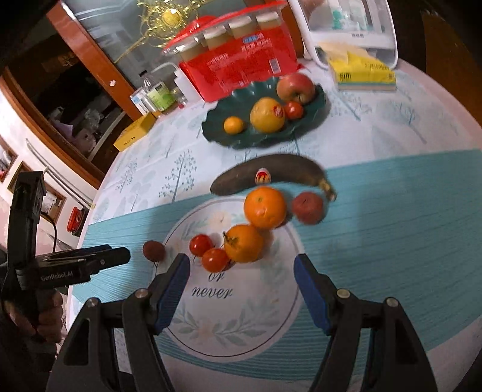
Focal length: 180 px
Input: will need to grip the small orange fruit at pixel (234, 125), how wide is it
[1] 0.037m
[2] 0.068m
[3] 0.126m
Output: [1]
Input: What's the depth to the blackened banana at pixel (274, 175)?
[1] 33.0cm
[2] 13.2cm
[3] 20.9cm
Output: [3]
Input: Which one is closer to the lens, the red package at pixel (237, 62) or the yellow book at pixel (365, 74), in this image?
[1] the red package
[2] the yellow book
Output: [2]
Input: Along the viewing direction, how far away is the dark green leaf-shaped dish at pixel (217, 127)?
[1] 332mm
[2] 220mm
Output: [1]
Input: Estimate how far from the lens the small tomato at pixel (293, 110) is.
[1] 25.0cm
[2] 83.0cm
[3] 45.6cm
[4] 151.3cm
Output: [1]
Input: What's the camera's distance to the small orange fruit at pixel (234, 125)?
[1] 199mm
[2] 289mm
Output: [2]
